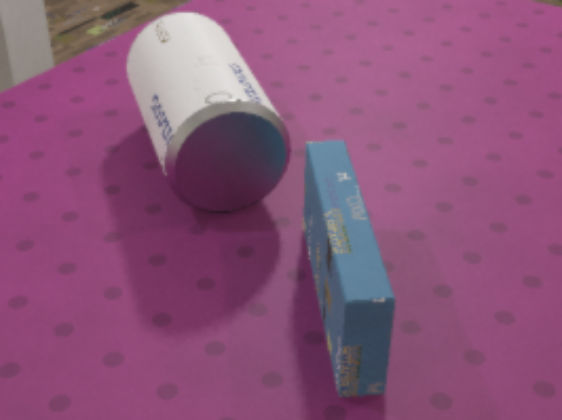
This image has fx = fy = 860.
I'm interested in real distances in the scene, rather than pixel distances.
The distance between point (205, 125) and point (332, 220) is 4 inches.
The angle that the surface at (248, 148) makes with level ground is 90 degrees.
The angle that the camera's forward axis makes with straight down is 55 degrees.
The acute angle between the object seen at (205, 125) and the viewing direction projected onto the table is 18 degrees.
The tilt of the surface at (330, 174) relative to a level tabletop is 0 degrees.
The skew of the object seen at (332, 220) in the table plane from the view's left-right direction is 84 degrees.
